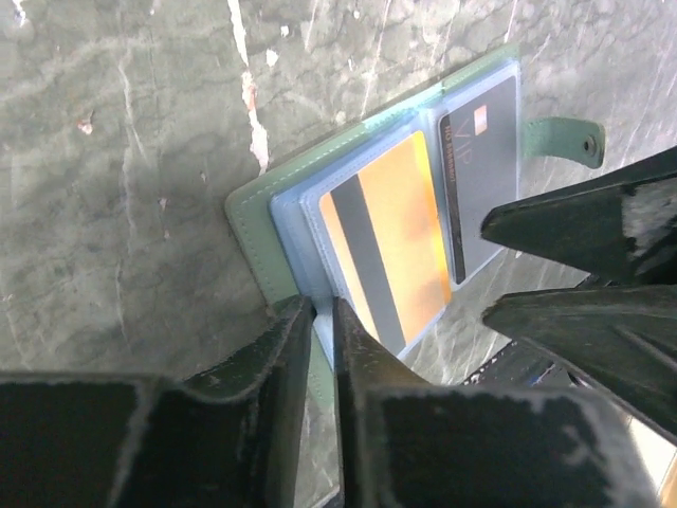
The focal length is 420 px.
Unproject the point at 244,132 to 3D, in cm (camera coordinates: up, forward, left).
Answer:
(3.7, 12.2, 2.7)

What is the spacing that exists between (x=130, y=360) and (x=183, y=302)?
0.022 meters

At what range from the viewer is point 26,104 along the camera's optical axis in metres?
0.088

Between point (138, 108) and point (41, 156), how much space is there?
24 millimetres

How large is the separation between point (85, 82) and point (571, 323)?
14.4 cm

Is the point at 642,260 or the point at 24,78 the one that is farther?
the point at 642,260

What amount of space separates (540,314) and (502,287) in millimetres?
143

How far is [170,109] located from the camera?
0.107 meters

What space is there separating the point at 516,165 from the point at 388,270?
10.2 centimetres

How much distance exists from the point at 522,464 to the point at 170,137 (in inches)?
4.27

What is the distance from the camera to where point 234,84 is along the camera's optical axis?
0.116m

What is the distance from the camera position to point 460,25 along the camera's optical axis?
0.167 metres

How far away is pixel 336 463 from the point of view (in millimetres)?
201

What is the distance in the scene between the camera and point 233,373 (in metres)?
0.080

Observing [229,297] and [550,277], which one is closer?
[229,297]

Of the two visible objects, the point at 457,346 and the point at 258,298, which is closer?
the point at 258,298

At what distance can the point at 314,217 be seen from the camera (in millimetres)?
131

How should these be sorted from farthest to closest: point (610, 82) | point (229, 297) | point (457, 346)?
point (610, 82) → point (457, 346) → point (229, 297)

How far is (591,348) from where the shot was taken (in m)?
0.129

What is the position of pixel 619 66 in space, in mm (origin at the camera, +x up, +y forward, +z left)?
(130, 278, -192)

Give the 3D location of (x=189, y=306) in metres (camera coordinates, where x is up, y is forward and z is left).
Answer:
(-0.015, 0.127, 0.045)

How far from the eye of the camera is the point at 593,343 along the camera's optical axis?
0.127 m

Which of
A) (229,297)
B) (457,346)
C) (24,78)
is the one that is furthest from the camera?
(457,346)
